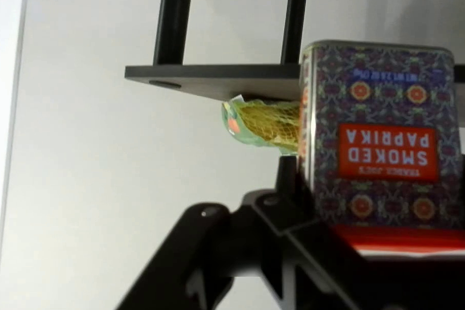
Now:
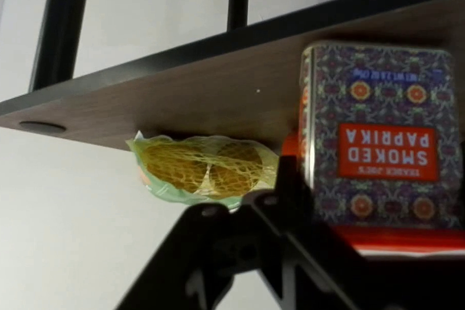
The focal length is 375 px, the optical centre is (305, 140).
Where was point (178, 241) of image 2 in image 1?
on the gripper
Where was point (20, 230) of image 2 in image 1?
[70, 136]
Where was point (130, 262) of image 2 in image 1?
[175, 175]
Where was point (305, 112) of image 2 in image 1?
moved
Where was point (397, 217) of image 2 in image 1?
moved
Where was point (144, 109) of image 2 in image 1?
[259, 88]
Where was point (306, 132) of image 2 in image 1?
moved
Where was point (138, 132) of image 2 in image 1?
[239, 95]
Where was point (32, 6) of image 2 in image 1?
out of view
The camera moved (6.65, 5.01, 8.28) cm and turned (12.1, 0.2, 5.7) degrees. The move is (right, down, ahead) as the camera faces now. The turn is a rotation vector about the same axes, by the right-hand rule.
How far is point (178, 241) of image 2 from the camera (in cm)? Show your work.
Same point in image 1: it moves with the camera, so can't triangulate
Depth ≈ 10.0 cm
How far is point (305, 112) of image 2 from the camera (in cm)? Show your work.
Same point in image 1: it moved, so can't triangulate
Depth ≈ 14.0 cm
